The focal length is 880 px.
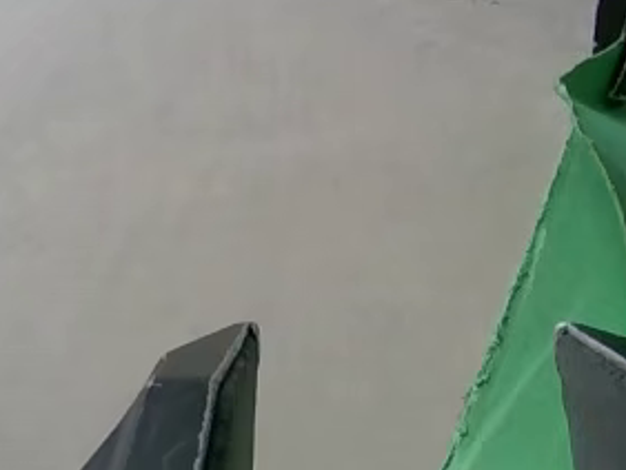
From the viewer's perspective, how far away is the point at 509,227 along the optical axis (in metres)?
0.164

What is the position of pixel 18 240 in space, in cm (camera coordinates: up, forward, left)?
(-0.1, 16.3, 5.4)

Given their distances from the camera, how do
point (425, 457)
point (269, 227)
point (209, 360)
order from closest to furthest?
1. point (209, 360)
2. point (425, 457)
3. point (269, 227)

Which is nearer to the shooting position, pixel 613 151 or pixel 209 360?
pixel 209 360

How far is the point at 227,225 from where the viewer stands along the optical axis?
0.544ft

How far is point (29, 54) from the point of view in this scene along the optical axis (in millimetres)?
190

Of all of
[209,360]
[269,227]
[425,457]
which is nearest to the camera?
[209,360]

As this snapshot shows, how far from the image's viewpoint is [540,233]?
163 mm

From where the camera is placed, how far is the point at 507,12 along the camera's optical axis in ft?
0.644

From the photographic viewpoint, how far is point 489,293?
0.156 m

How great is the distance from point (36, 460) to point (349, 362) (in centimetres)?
5.3

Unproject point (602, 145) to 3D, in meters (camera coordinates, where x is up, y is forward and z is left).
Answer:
(0.017, 0.168, -0.056)

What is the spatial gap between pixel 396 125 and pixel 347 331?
0.159 feet

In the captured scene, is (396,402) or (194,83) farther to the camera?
(194,83)

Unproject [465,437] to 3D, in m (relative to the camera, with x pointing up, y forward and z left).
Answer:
(-0.033, 0.140, -0.025)

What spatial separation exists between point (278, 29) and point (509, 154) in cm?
5.8

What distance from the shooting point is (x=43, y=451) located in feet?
0.458

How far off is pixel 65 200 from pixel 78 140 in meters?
0.015

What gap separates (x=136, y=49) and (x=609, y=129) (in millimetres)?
100

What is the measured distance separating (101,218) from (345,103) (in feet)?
0.180

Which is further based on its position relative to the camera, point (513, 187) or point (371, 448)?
point (513, 187)

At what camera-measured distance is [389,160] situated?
17.4cm

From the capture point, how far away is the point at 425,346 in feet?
0.495
